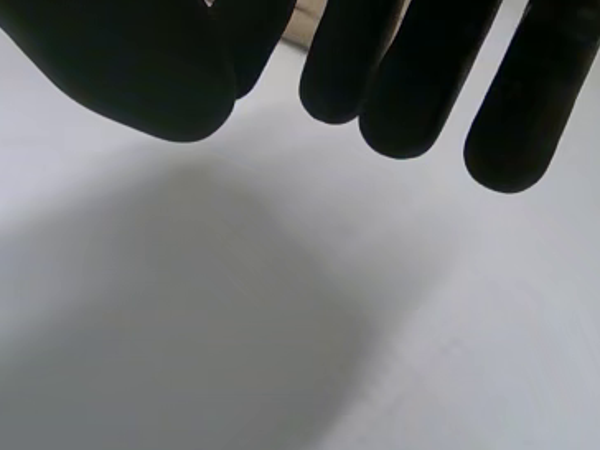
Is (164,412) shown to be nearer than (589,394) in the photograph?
Yes

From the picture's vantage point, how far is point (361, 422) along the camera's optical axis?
0.173m

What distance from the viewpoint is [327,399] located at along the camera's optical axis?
0.568ft

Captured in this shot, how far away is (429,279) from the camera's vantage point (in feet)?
0.743

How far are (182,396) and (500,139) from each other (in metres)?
0.093

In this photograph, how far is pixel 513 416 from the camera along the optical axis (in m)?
0.200

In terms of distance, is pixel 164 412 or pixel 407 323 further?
pixel 407 323

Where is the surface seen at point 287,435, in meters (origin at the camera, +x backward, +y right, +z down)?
(-0.161, -0.003, 0.051)

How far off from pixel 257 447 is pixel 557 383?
0.116 meters

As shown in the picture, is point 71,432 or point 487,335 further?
point 487,335

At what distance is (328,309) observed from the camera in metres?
0.195

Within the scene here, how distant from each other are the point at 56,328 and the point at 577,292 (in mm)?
204

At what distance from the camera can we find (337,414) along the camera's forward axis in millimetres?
171

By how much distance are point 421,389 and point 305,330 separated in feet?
0.124

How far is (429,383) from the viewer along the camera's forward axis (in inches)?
7.62

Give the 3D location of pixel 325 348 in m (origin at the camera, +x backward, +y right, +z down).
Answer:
(-0.184, 0.007, 0.034)

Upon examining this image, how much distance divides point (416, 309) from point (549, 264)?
0.290ft

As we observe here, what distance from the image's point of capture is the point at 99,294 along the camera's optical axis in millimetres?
163

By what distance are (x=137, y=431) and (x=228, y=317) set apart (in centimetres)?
4.0

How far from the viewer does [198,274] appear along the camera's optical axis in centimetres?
18.2

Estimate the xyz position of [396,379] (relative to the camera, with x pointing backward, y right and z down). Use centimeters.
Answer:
(-18.9, 2.7, 4.4)
